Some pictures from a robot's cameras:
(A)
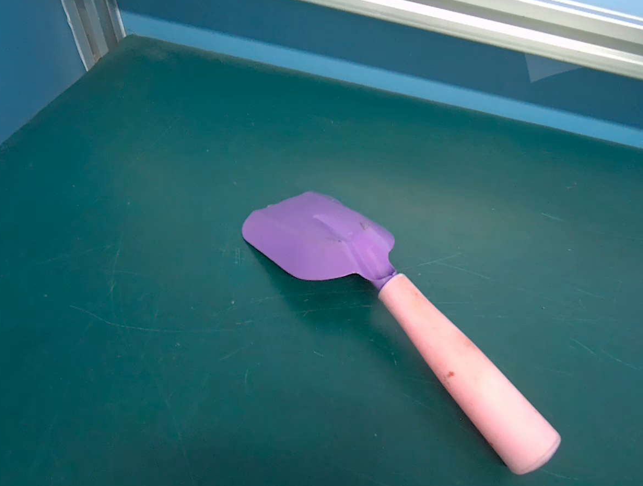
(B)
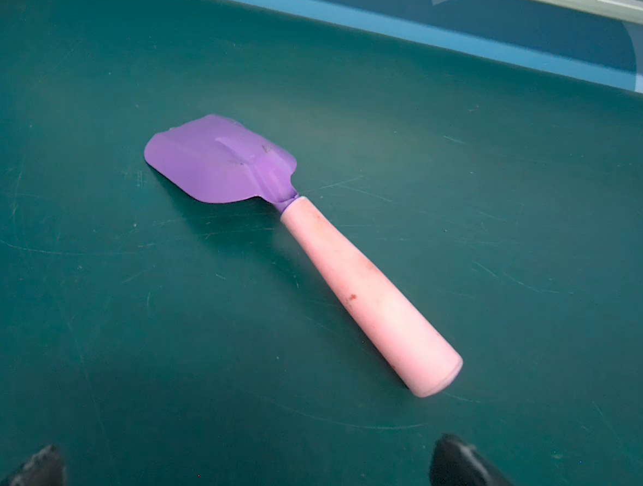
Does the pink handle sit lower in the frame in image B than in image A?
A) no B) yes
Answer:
A
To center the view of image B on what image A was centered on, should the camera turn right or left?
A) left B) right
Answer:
A
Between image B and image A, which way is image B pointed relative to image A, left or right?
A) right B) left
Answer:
A
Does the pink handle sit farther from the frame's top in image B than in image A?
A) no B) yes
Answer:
A
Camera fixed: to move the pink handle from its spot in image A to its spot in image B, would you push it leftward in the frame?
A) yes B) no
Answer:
A
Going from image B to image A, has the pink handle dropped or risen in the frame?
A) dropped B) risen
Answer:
A
